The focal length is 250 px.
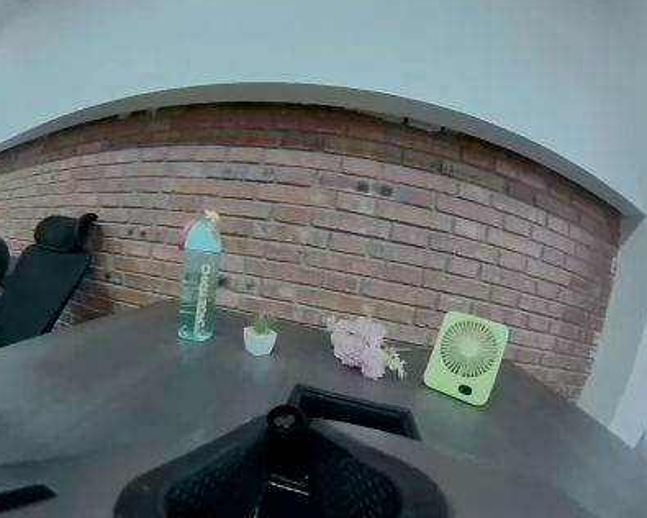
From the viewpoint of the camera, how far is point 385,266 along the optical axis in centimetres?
73.5

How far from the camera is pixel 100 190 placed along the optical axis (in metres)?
0.767

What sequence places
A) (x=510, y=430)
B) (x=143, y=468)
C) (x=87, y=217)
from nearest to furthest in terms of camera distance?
(x=143, y=468), (x=510, y=430), (x=87, y=217)

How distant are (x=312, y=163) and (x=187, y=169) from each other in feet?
1.371

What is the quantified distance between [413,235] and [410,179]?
0.167 meters

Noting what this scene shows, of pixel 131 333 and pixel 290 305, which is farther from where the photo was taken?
pixel 290 305

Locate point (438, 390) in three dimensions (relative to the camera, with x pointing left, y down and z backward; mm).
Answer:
(-237, 254, -434)

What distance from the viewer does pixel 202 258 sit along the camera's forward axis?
45.5 cm

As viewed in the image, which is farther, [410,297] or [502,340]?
[410,297]

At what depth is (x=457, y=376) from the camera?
1.400 ft

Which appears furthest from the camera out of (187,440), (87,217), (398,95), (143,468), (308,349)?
(87,217)

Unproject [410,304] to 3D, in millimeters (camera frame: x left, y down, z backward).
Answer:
(-266, 131, -732)

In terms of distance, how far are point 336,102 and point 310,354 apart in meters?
0.691

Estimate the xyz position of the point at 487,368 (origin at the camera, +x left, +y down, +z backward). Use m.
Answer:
(-0.321, 0.195, -0.407)

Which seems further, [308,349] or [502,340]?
[308,349]

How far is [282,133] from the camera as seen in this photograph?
0.749 m

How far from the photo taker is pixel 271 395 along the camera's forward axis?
1.065 ft

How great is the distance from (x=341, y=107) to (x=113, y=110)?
82.9 centimetres

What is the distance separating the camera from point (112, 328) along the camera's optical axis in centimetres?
40.8

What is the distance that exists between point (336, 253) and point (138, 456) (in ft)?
2.165

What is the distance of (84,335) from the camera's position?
0.343 meters

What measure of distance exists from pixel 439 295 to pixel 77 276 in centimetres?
113.0

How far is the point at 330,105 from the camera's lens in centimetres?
74.5
